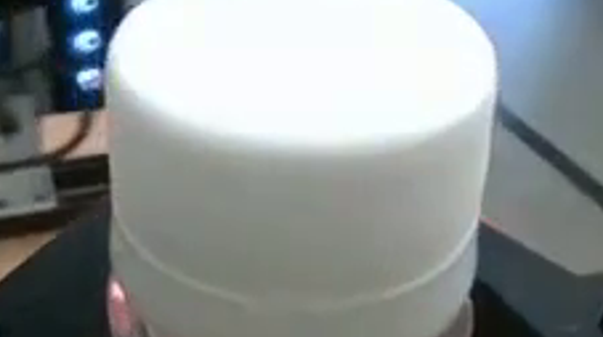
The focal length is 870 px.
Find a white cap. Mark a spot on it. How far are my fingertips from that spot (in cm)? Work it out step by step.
Where the fingertips would meet: at (284, 240), depth: about 10.9 cm
White cap: at (301, 88), depth: about 5.7 cm
Ahead = object depth - fingertip depth = 5.7 - 10.9 = -5.2 cm
Right of the fingertips: about -0.4 cm
Down from the fingertips: about -1.9 cm
Straight-line distance = sqrt(ahead^2 + right^2 + down^2) = sqrt((-5.2)^2 + (-0.4)^2 + (-1.9)^2) = 5.6 cm
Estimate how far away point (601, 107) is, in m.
2.619
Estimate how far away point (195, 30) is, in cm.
6.2
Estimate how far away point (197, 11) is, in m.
0.064
